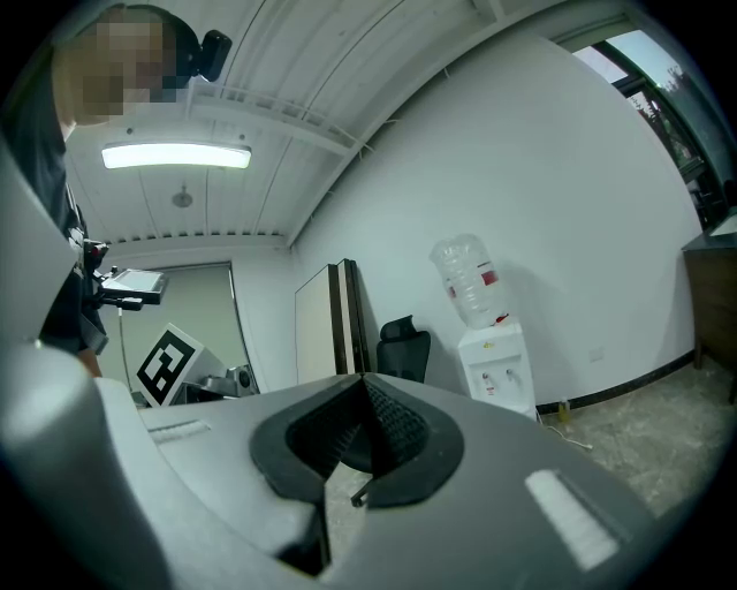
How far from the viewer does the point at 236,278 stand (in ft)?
6.930

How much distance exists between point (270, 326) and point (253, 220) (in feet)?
4.934

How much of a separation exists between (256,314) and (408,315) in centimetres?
199.4

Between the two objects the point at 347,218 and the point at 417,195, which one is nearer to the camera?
the point at 417,195

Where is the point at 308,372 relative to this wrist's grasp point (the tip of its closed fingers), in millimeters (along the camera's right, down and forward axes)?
(-615, 840, 1559)

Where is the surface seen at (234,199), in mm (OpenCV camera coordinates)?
(-1572, -1039, 1629)

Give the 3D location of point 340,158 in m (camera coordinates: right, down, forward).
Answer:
(-0.279, -1.339, 1.546)

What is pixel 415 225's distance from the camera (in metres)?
1.296

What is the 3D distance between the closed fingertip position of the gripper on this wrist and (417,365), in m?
1.065

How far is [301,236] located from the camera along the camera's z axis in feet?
8.567

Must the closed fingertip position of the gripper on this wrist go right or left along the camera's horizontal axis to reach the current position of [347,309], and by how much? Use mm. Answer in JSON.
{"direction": "left", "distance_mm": 172}

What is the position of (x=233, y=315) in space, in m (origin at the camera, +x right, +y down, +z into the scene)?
(-1.848, 0.378, 2.035)

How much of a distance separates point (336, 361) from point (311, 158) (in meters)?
2.030

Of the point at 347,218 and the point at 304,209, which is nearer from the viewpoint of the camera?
the point at 347,218

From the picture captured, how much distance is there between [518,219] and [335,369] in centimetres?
166.8

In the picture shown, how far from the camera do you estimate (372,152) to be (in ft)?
4.875

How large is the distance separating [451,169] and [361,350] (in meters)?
1.608

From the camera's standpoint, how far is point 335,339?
1.433 m

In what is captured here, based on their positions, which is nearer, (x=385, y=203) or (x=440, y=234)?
(x=440, y=234)

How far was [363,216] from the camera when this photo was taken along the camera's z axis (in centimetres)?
166.5

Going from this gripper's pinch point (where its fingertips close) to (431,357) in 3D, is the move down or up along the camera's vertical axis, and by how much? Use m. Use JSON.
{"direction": "down", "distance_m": 0.513}

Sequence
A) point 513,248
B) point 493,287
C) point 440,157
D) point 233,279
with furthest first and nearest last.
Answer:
point 233,279, point 440,157, point 513,248, point 493,287

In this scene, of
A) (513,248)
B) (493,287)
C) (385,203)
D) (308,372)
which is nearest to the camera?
(493,287)

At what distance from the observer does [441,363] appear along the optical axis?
1239 mm

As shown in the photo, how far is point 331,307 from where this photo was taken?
1528 mm

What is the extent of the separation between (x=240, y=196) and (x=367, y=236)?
159.5 centimetres

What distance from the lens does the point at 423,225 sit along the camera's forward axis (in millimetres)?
1250
